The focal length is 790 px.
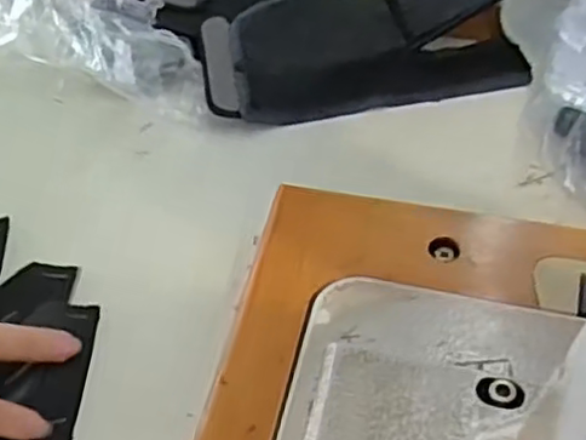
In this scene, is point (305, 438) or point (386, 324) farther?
point (386, 324)

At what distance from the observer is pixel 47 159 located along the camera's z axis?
0.446 m

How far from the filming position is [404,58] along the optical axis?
0.505m

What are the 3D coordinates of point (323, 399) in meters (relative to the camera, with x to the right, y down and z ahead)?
(0.012, 0.071, 0.309)

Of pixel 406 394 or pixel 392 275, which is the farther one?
pixel 392 275

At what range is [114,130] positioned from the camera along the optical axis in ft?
1.530

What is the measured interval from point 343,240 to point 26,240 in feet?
0.543

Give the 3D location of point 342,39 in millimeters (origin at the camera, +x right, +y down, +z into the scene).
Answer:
(29, -113, 515)

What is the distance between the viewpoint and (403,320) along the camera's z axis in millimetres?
335

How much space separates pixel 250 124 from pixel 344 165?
6.2cm

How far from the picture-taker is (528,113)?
469 millimetres

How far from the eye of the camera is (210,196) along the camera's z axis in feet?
1.405

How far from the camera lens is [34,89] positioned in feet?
1.596

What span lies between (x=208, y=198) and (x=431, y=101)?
15.0cm

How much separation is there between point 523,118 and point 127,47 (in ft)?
0.751

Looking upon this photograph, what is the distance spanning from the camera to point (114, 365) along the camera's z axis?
347 mm

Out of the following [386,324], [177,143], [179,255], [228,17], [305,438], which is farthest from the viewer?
[228,17]

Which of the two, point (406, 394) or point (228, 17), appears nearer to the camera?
point (406, 394)

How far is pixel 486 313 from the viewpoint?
0.336 metres

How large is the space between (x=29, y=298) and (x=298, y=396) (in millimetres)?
145

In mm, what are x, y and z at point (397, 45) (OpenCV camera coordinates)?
(63, -107, 511)

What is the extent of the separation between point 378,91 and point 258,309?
0.643ft

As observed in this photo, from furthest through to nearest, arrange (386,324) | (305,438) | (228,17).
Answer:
1. (228,17)
2. (386,324)
3. (305,438)
